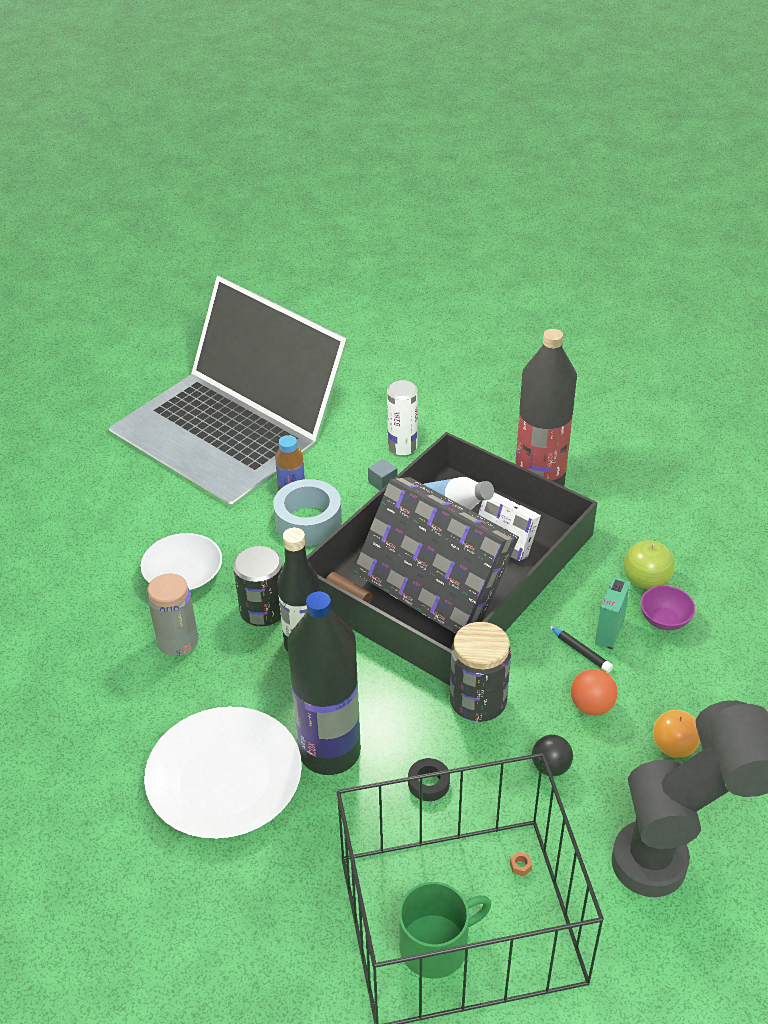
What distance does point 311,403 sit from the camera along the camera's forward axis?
221.7 cm

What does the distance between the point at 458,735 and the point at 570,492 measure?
47.7cm

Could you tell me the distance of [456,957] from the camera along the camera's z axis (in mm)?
1489

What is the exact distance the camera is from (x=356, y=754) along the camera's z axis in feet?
5.67

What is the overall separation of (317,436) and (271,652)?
489 mm

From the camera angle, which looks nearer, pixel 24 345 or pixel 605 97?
pixel 24 345

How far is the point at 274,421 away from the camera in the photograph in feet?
7.44

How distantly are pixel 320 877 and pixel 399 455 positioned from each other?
0.84m

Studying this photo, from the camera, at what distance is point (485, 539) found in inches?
71.60

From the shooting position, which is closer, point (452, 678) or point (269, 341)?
point (452, 678)

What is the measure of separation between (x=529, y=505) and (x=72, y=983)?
3.425 ft

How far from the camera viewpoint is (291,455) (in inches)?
81.92

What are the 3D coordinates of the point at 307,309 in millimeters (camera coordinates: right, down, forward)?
(-157, -416, 2547)

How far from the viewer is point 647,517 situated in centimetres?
208.5

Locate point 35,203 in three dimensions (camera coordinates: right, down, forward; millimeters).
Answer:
(-809, -716, 2878)

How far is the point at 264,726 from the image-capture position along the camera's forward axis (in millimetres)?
1763

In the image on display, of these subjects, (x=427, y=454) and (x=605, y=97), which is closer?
(x=427, y=454)
